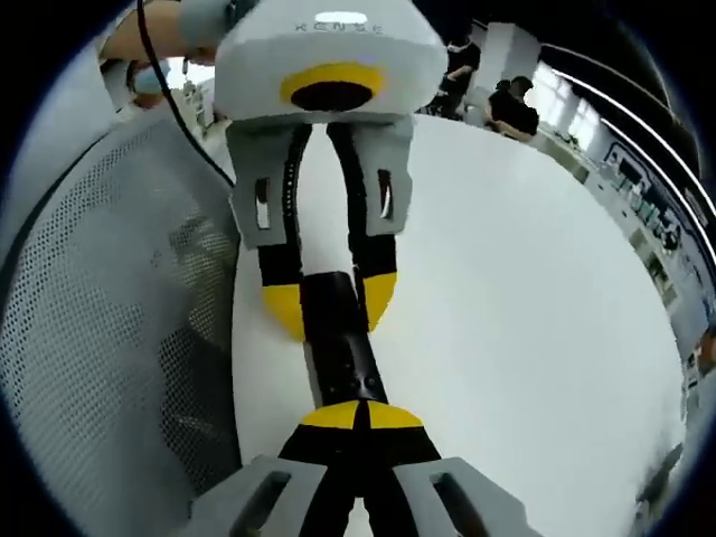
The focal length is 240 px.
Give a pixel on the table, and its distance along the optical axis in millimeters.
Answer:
[537, 336], 176 millimeters

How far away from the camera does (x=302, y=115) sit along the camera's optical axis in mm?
86

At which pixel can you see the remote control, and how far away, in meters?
(339, 358), 0.149 meters

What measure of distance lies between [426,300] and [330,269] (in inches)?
3.33

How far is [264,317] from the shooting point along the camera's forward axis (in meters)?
0.168

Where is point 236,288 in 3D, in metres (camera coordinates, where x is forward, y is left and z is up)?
(0.179, 0.103, -0.002)

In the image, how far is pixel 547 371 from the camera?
0.508 ft

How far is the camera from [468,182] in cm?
32.4

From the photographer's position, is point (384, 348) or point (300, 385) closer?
point (300, 385)

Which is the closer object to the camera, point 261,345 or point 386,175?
point 386,175

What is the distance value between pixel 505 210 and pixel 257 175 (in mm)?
335

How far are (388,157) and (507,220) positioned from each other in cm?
25.7

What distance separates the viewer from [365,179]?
115 mm

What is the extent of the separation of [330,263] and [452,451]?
176 mm

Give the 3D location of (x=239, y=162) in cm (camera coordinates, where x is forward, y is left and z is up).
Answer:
(9.8, 6.1, 6.3)

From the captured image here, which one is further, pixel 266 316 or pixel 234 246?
pixel 234 246

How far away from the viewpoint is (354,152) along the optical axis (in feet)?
0.354

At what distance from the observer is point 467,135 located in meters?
0.518

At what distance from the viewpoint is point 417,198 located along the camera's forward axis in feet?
0.900
